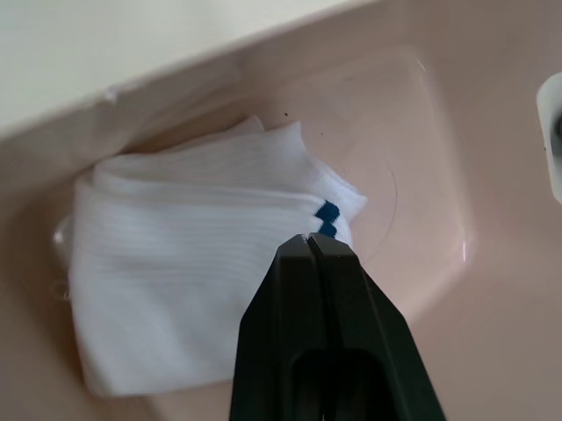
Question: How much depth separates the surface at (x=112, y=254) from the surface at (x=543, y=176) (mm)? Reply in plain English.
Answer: 58 millimeters.

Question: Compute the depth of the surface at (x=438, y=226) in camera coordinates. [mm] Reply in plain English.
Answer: About 222 millimeters.

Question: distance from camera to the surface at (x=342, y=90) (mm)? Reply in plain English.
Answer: Somewhere near 176 millimeters.

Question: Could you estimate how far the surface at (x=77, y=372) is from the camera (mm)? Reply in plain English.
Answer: 129 millimeters from the camera.

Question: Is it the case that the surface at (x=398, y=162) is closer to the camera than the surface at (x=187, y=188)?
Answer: no

